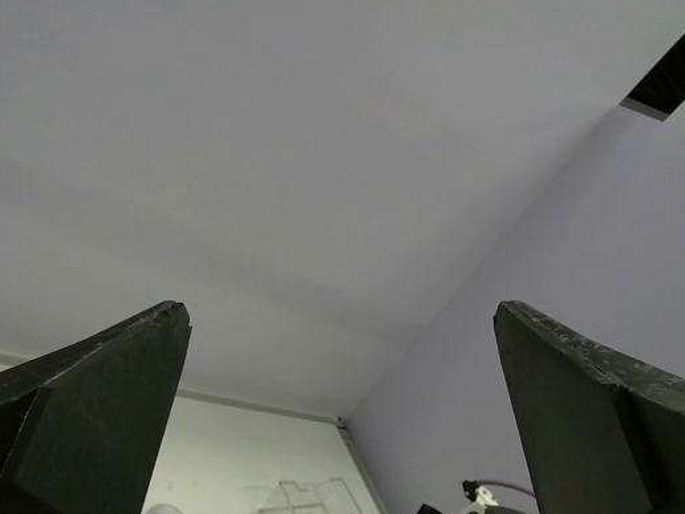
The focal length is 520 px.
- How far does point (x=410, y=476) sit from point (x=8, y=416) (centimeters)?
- 111.2cm
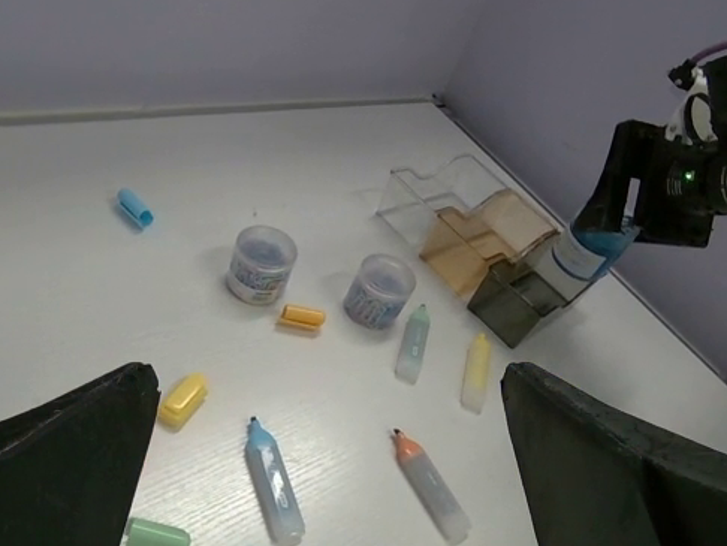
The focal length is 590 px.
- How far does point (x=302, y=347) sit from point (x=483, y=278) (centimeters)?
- 22.3cm
